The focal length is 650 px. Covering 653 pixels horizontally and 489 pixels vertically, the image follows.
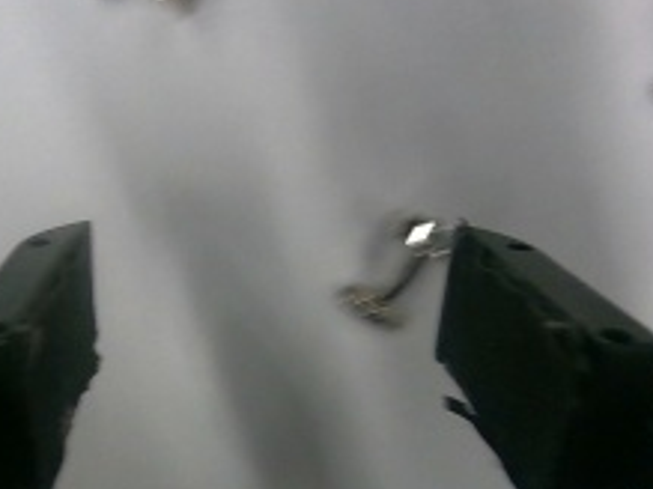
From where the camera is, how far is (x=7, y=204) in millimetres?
133

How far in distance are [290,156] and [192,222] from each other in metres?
0.026

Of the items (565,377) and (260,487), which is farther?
(260,487)

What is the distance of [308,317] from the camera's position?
0.504 ft

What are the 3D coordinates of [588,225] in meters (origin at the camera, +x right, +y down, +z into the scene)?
(0.060, -0.005, 0.164)

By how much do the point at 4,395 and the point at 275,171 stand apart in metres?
0.089

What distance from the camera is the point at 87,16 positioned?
0.129 m

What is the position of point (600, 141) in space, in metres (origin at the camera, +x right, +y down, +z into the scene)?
(0.061, -0.023, 0.160)

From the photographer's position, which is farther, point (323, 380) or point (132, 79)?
point (323, 380)

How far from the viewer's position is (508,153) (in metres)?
0.156

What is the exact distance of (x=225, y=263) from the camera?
146 millimetres

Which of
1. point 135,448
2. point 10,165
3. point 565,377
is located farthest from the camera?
point 135,448

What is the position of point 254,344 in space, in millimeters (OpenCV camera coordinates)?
(-17, 24, 152)

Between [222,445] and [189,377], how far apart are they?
0.065 ft

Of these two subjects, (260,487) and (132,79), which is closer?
(132,79)

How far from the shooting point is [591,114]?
158 millimetres

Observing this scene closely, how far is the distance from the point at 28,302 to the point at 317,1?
0.311 ft

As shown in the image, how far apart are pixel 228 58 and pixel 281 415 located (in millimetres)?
85

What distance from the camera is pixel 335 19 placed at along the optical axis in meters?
0.141

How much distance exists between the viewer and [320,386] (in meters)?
0.158

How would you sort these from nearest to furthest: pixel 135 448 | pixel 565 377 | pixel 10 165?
pixel 565 377 → pixel 10 165 → pixel 135 448

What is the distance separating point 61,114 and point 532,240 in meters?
0.111

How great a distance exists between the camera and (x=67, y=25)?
5.06 inches
